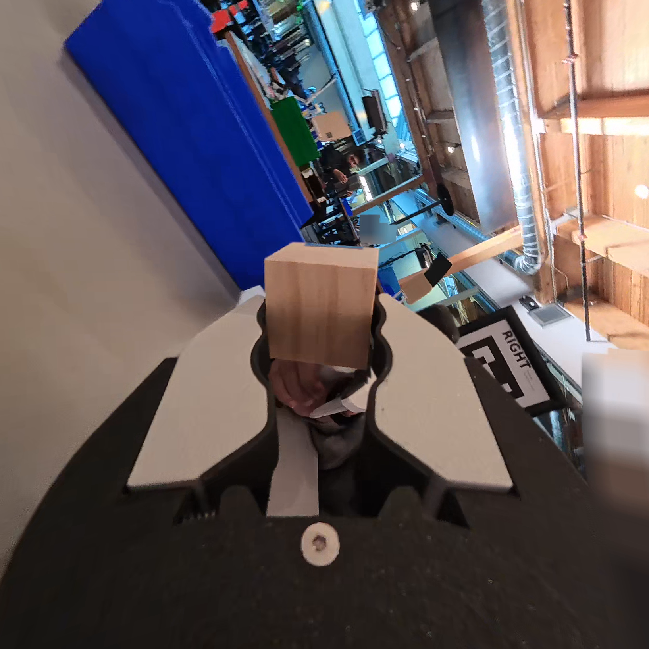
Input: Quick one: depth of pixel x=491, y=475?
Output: 0.06 metres
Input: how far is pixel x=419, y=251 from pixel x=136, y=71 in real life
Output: 3.02 metres
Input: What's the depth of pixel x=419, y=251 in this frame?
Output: 3.06 metres
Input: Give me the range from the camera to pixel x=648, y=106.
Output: 2.46 metres
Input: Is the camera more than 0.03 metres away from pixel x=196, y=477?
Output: yep
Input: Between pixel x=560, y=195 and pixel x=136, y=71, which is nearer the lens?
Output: pixel x=136, y=71
